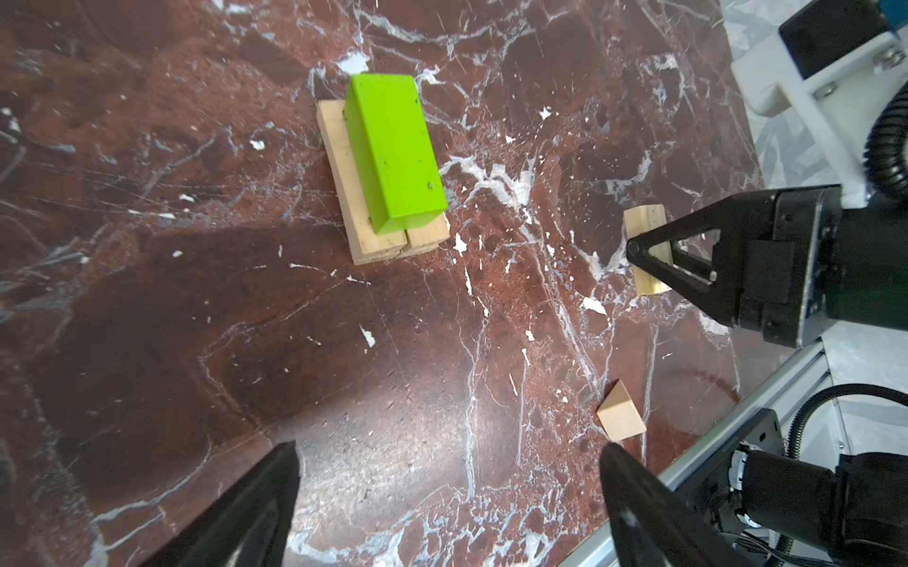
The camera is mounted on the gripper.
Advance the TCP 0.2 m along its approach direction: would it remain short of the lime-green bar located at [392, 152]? nope
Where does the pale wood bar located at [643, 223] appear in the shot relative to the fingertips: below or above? above
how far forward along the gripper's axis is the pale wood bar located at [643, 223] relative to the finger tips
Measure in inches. 6.4
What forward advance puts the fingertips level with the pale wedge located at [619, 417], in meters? 0.119
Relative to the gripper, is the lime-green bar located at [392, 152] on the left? yep
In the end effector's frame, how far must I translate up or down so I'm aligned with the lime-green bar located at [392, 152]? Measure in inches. 2.9 up
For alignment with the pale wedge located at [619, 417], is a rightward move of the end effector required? yep
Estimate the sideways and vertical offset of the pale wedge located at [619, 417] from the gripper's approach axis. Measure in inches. 5.4 right; 4.6 down
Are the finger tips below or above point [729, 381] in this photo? below
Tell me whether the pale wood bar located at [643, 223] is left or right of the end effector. right
